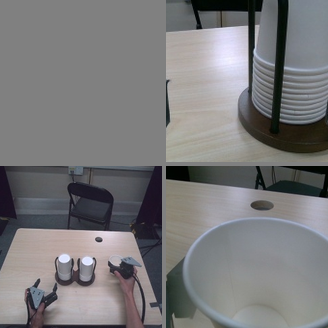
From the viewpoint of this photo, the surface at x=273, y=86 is 6 inches away.
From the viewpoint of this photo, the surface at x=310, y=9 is 6 inches away.
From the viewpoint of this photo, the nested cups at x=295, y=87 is 7 inches away.
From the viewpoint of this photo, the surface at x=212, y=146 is 7 inches away.
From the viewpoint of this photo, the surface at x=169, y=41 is 17 inches away.
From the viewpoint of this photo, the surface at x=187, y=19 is 58 inches away.
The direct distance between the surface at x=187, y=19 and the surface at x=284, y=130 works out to 58 inches.
